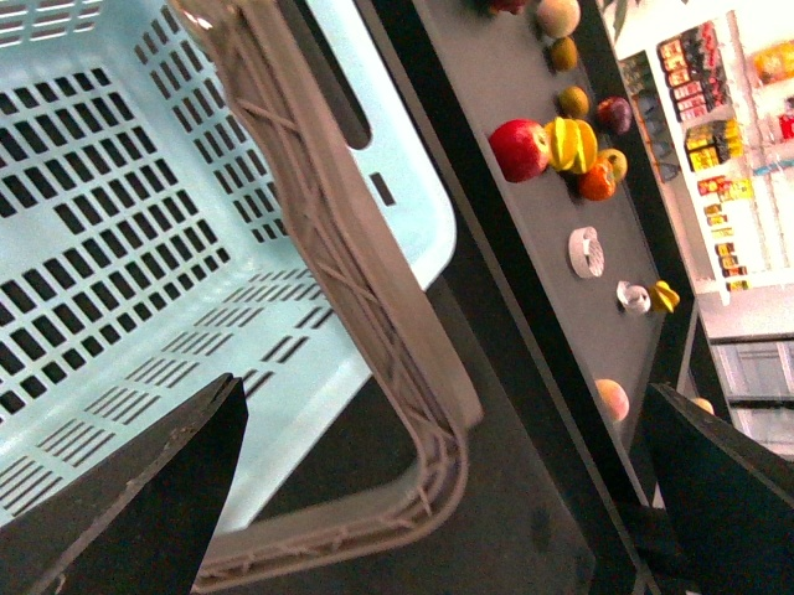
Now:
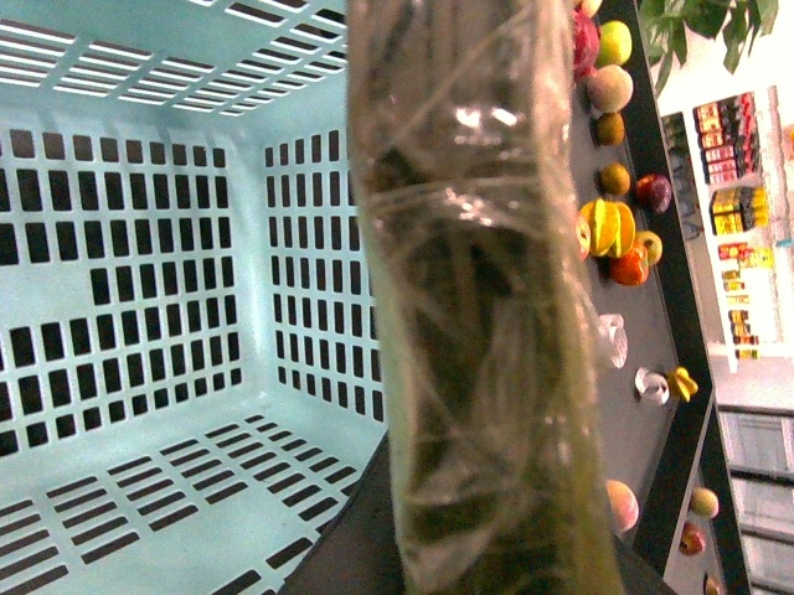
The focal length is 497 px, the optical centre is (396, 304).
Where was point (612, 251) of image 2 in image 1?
[577, 166]
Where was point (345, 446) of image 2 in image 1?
hidden
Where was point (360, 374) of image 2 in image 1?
hidden
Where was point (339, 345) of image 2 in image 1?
hidden
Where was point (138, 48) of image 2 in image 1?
out of view
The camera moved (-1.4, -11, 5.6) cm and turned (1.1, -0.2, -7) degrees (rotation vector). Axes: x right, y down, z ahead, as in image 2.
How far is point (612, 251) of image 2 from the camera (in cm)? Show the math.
In image 1: (577, 166)
Lens distortion: small
Corrected for the turn = (577, 166) rotated by (-1.1, 0.2, 7) degrees = (593, 199)
Shift in y = 199 − 251 = -52 px
Pixels from centre = 199 − 304 = -105 px
Depth = (focal length × move down − pixels from centre × move ahead) ÷ shift = (497 × (-11) − (-105) × 5.6) ÷ (-52) = (-5467 − (-588)) ÷ (-52) = -4879 ÷ (-52) = 93.8 cm
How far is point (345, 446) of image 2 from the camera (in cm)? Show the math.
In image 1: hidden, so can't triangulate
Depth ≈ 31.9 cm
